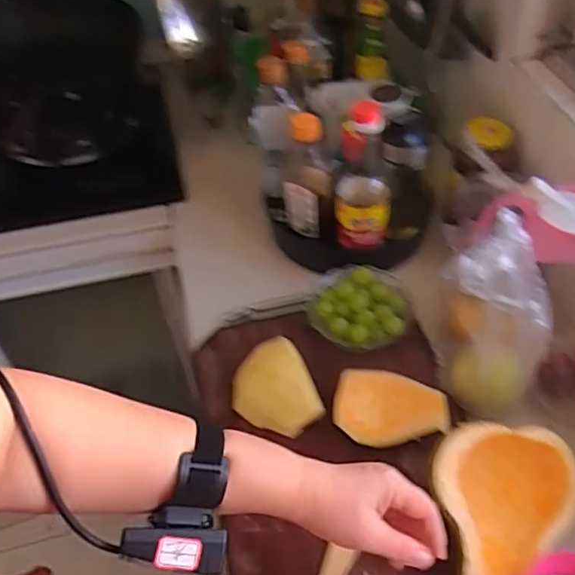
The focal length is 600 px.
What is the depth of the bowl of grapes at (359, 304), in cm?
78.3
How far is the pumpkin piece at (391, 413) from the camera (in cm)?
68.0
